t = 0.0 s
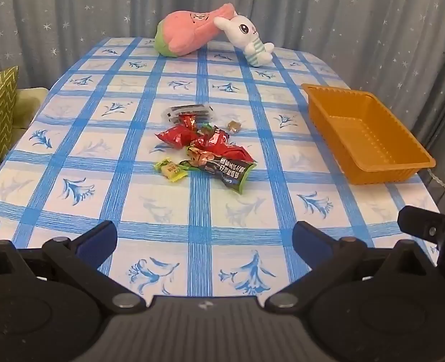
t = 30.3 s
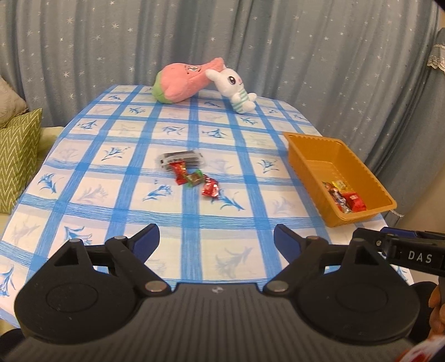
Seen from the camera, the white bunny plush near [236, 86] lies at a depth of 59.6 centimetres.
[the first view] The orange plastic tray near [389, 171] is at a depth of 37.4 centimetres.
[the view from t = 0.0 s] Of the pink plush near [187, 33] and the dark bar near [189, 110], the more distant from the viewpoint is the pink plush.
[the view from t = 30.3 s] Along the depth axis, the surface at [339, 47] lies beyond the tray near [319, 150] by 20.2 centimetres.
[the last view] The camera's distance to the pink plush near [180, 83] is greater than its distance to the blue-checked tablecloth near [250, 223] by 23.6 centimetres.
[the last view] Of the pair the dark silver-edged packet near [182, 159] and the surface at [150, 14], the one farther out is the surface at [150, 14].
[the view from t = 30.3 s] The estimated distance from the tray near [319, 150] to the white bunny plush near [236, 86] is 31.1 centimetres.
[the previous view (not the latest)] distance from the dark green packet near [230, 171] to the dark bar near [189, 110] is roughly 17.0 centimetres
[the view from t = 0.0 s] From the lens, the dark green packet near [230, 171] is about 37.4 centimetres away.
